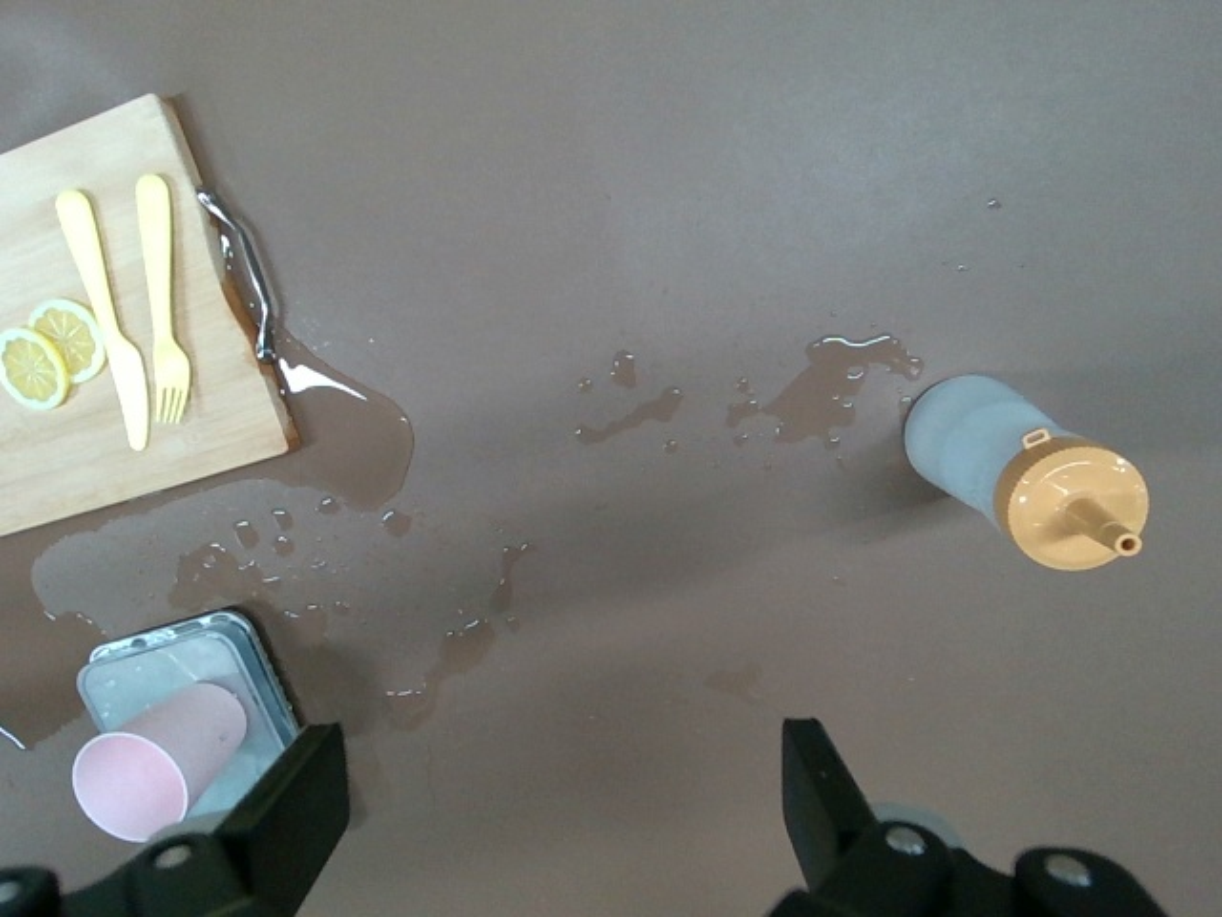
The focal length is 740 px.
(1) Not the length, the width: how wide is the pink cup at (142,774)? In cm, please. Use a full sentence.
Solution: In reality, the pink cup at (142,774) is 6.8 centimetres wide.
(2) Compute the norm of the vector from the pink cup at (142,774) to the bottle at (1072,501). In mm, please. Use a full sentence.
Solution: The segment joining the pink cup at (142,774) and the bottle at (1072,501) has a length of 536 millimetres.
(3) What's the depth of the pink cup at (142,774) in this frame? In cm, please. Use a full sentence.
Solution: Along the camera's viewing axis, the pink cup at (142,774) is 45.6 centimetres out.
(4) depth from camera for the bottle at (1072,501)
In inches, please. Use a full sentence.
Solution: The distance from the camera to the bottle at (1072,501) is 11.6 inches.
